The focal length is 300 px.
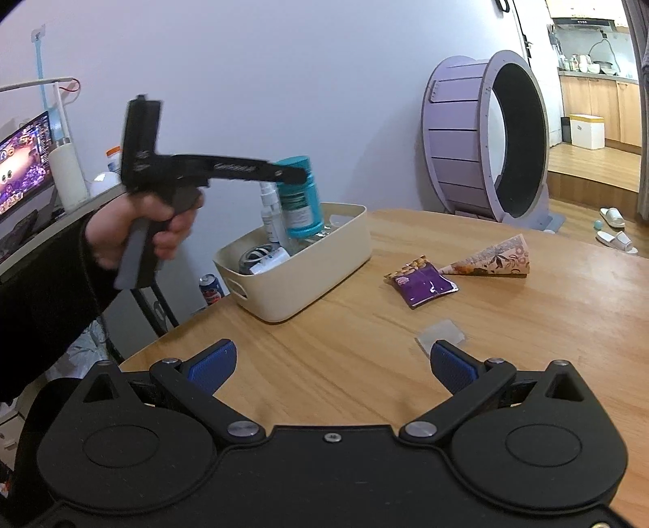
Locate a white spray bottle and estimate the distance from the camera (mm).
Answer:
[271, 215], 396 mm

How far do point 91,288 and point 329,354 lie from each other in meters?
0.258

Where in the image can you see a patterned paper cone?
(492, 258)

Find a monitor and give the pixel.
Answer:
(22, 159)

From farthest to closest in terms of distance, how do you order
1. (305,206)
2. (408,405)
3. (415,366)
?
(305,206), (415,366), (408,405)

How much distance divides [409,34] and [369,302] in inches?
50.51

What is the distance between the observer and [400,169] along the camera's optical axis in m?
1.200

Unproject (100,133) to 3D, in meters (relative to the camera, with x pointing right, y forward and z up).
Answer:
(-0.651, 0.595, 0.383)

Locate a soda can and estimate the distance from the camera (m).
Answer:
[211, 289], 0.823 m

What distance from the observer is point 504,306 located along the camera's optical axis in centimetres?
26.5

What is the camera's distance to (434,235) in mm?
428

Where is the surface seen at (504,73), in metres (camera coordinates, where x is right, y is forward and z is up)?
(0.800, 1.021, 0.917)

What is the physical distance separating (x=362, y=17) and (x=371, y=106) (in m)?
0.390

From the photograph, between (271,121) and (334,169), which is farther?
(334,169)

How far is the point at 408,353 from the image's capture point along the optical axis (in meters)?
0.252

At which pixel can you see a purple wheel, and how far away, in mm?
(484, 137), 859 mm

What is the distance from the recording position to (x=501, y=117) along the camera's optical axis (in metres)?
1.357

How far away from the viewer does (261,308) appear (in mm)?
320

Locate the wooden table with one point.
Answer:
[365, 349]

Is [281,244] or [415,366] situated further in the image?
[281,244]

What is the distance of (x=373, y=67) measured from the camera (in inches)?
38.28

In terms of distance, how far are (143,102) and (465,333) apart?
34.4 cm

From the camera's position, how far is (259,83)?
79.8 cm
